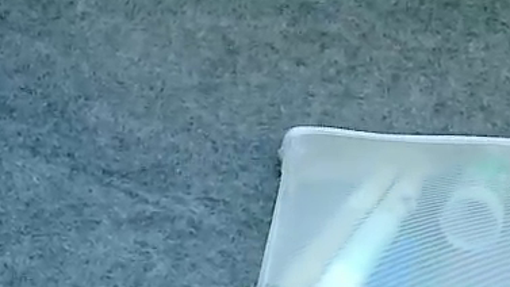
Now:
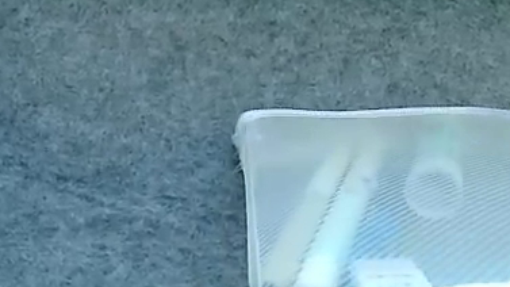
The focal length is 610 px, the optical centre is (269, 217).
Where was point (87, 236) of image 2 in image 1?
[129, 231]
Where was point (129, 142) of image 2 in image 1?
[176, 142]
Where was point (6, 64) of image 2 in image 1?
[60, 55]
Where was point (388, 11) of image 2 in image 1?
[439, 30]
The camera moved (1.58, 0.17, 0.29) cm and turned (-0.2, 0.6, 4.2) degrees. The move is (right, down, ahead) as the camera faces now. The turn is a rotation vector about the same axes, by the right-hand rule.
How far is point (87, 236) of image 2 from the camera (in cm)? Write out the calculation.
In image 1: (129, 231)
Lens distortion: small
Corrected for the turn = (129, 231) rotated by (0.2, -0.6, -4.2) degrees = (124, 239)
Parallax in x = 124 - 87 = 37 px
Pixels from centre = 124 - 269 = -145 px
Depth = (focal length * move right - pixels from centre * move ahead) / parallax = (610 * 1.58 - (-145) * 0.29) / 37 = (963.8 - (-42.05)) / 37 = 1005.85 / 37 = 27.2 cm
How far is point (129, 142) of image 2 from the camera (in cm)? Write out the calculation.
In image 1: (176, 142)
Lens distortion: small
Corrected for the turn = (176, 142) rotated by (0.2, -0.6, -4.2) degrees = (164, 147)
Parallax in x = 164 - 129 = 35 px
Pixels from centre = 164 - 269 = -105 px
Depth = (focal length * move right - pixels from centre * move ahead) / parallax = (610 * 1.58 - (-105) * 0.29) / 35 = (963.8 - (-30.45)) / 35 = 994.25 / 35 = 28.4 cm
